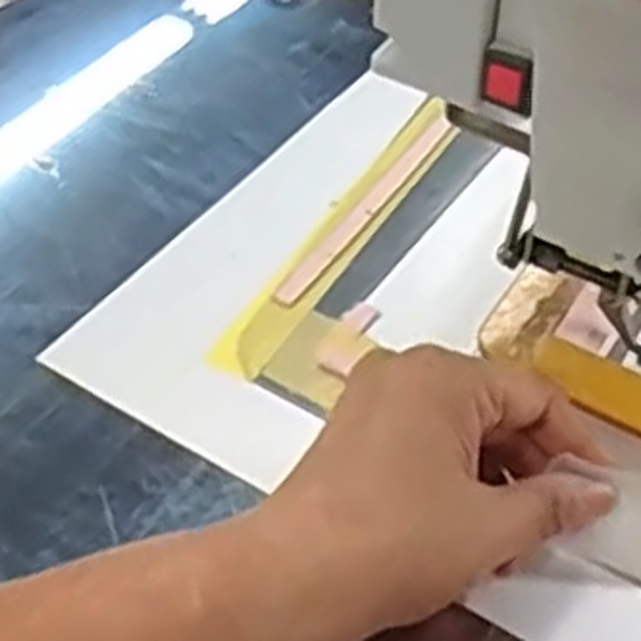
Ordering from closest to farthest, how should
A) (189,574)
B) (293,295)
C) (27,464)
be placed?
(189,574), (27,464), (293,295)

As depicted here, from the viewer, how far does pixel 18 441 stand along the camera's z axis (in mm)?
456

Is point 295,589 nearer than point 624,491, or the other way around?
point 295,589

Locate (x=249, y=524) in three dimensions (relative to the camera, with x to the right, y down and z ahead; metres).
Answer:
(-0.020, 0.056, 0.341)

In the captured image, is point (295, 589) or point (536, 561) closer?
point (295, 589)

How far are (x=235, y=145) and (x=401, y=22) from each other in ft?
0.663

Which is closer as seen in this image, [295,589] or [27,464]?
[295,589]

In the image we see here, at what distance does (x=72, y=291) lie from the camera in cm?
50.7

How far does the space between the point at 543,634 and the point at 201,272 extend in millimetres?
210

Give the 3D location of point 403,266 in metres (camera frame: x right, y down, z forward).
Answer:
(0.036, -0.024, 0.518)

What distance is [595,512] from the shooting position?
39.8 cm

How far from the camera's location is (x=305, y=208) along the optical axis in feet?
1.784

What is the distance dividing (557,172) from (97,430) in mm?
196

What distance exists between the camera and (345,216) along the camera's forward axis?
0.538 metres

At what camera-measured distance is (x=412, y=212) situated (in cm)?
54.2

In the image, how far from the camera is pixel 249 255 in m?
0.522

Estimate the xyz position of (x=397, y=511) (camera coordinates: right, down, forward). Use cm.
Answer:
(2.2, 5.3, 33.7)

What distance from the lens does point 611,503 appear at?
399 mm

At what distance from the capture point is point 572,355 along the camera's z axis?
0.461 m

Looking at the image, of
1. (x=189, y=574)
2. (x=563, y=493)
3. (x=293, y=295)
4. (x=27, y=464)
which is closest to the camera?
(x=189, y=574)

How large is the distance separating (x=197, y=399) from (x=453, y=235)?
0.465 feet

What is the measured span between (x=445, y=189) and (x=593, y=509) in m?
0.201

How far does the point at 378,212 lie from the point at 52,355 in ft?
0.519
